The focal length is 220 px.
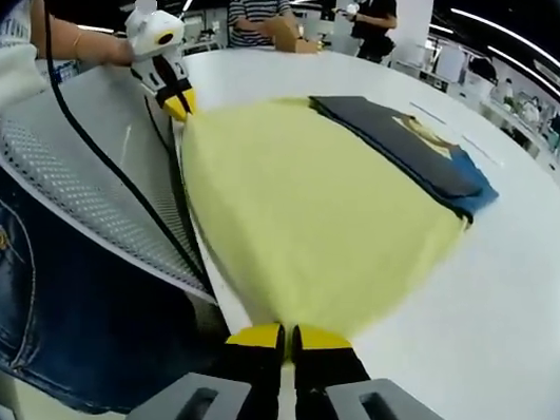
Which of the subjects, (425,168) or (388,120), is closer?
(425,168)

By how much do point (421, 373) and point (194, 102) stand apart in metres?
0.39

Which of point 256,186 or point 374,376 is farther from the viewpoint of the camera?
point 256,186

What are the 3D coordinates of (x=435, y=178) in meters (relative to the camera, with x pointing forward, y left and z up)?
(0.227, -0.191, 0.041)

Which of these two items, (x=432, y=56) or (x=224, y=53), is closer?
(x=224, y=53)

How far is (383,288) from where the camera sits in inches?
5.43

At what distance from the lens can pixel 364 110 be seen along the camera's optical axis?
365 millimetres

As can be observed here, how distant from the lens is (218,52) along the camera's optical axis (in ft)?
3.94

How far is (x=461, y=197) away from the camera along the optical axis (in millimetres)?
203

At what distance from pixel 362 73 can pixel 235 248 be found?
2.810ft

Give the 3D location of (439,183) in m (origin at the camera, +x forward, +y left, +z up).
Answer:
(0.221, -0.192, 0.035)

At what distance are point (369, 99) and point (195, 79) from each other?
0.49 meters

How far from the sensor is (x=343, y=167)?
0.768 ft

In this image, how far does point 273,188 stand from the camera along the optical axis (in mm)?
204

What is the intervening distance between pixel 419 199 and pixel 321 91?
14.32 inches

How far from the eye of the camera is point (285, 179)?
214 millimetres

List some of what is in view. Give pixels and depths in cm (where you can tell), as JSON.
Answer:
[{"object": "pale yellow garment", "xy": [306, 216], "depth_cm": 18.1}, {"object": "white table", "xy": [506, 296]}]

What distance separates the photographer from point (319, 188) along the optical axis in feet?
0.68
